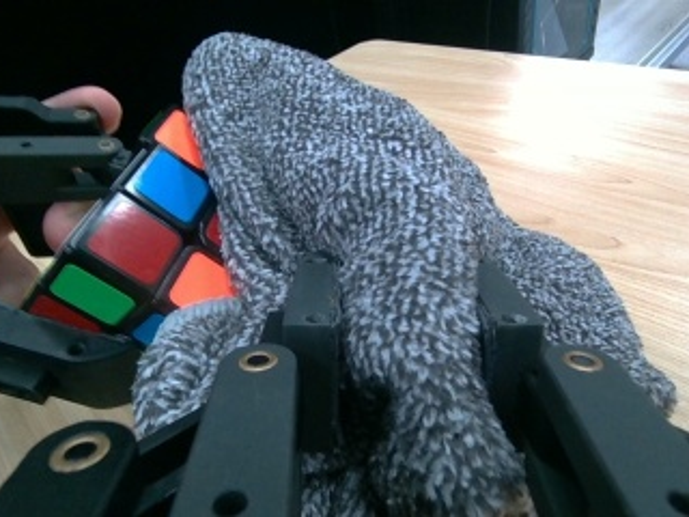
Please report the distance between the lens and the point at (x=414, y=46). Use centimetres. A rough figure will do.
58 centimetres

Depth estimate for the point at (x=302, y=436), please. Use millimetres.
75 millimetres

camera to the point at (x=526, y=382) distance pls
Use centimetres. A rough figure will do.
8 centimetres

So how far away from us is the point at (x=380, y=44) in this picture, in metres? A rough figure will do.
0.61 metres

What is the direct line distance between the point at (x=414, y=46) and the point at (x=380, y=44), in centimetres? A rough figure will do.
5 centimetres

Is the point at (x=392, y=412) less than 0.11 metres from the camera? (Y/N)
Y

